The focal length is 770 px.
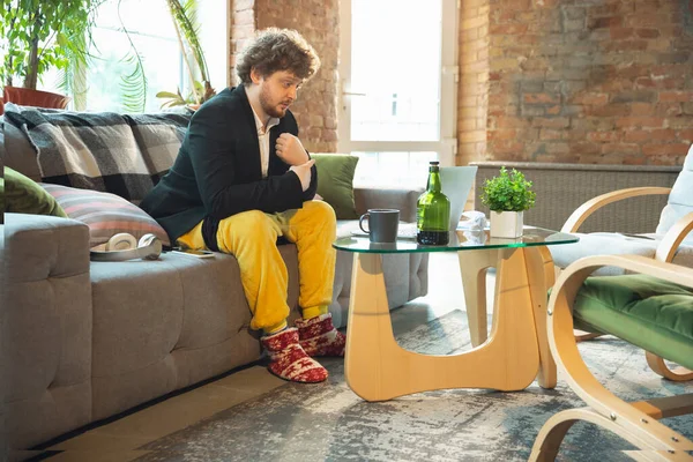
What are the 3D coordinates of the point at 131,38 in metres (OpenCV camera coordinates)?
(-1.22, -1.09, 4.38)

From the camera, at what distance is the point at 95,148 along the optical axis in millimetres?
2691

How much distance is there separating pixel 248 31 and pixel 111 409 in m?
3.13

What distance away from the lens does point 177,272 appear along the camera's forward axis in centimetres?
217

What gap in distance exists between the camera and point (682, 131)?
5.13 meters

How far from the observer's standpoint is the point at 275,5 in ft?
15.5

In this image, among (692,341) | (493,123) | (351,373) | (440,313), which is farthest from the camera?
(493,123)

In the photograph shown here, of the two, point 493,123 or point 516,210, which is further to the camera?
point 493,123

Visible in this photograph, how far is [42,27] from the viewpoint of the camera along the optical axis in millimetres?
3158

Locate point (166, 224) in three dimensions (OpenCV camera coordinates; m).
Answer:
(-0.60, -0.02, 2.58)

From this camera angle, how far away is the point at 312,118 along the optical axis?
16.6 ft

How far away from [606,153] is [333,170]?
2573 mm

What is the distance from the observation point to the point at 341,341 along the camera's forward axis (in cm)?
268

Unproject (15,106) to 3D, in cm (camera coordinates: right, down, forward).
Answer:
(-110, -41, 258)

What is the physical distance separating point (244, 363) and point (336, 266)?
63 centimetres

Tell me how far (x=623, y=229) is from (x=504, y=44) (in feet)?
5.27

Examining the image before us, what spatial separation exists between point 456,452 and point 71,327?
95cm

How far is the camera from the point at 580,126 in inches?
211

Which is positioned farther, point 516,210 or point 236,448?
point 516,210

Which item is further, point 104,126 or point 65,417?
point 104,126

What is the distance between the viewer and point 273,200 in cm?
245

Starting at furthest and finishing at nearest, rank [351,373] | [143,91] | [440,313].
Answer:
[143,91] > [440,313] > [351,373]

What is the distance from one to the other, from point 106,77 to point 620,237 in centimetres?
283
